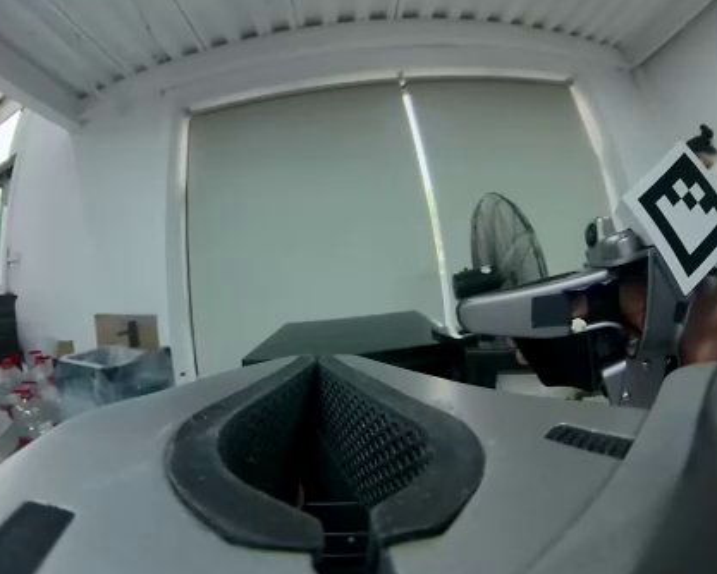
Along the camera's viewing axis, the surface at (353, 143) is 163.5 centimeters out.
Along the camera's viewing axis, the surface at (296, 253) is 165.7 centimeters out.
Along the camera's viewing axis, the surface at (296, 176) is 162.0 centimeters out.
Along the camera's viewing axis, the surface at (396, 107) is 164.2 centimeters out.
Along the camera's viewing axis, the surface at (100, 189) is 127.5 centimeters out.
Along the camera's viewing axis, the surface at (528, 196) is 175.8 centimeters out.
